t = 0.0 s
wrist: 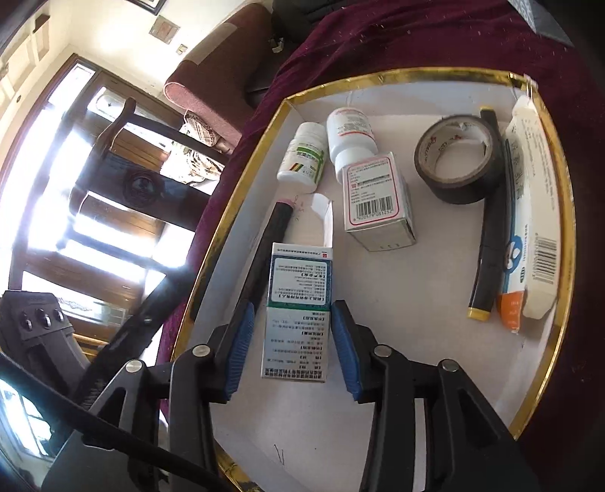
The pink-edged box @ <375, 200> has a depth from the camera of 0.112 metres.
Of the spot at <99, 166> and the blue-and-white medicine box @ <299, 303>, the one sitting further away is the spot at <99, 166>.
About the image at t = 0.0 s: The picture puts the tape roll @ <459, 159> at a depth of 0.110 metres.
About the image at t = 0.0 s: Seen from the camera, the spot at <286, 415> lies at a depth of 0.133 metres.
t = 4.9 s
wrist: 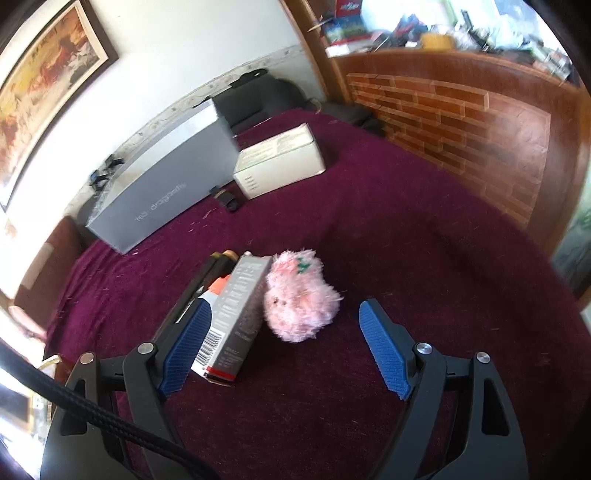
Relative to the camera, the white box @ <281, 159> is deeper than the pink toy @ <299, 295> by 0.121 metres.
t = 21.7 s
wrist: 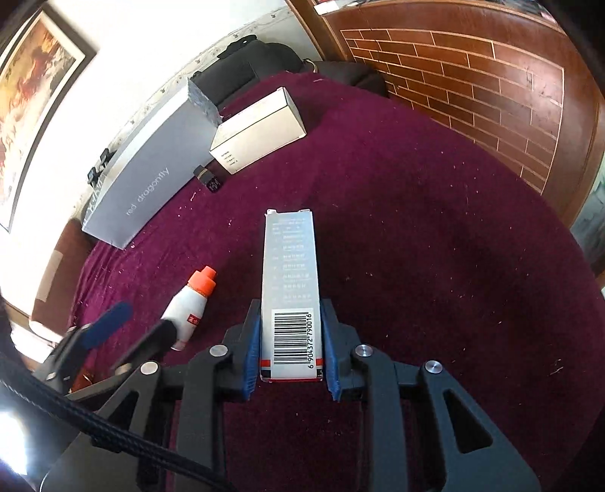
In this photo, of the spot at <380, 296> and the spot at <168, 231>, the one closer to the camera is the spot at <380, 296>.
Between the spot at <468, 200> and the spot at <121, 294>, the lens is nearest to the spot at <468, 200>.
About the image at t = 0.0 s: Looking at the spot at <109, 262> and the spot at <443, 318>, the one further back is the spot at <109, 262>.
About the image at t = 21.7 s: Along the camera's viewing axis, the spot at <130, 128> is 1.129 metres out.
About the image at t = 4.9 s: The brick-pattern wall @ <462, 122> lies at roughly 0.457 metres from the camera.
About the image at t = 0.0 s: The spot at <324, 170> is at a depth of 0.180 metres.
